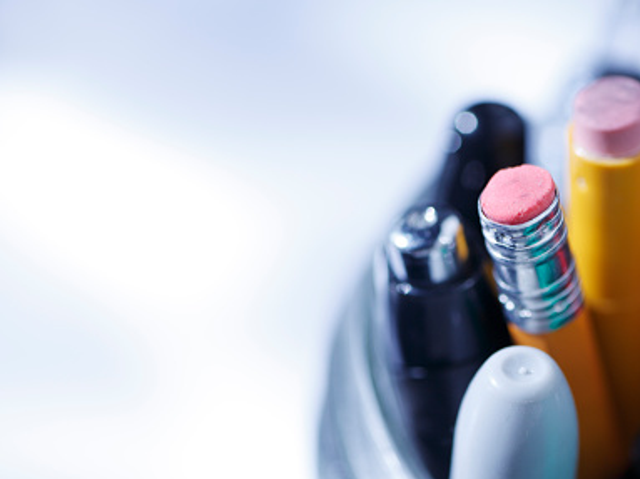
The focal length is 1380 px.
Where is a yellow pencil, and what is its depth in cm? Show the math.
Position in the image: (619, 234)
Opposite edges: (609, 77), (632, 438)
Size in pixels = sqrt((632 - 609)**2 + (438 - 77)**2) = 362 px
Real size ~ 3.7 cm
Depth = focal length * real size / size in pixels = 1380 * 3.7 / 362 = 14.1 cm
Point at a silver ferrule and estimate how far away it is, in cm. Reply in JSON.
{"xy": [533, 271], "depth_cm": 12.3}
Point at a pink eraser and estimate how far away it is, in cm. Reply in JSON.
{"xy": [612, 117], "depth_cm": 13.3}
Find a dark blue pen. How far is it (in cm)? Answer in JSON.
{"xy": [438, 326], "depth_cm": 13.1}
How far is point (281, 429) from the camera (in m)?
0.187
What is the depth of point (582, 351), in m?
0.136
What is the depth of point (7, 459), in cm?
18.1
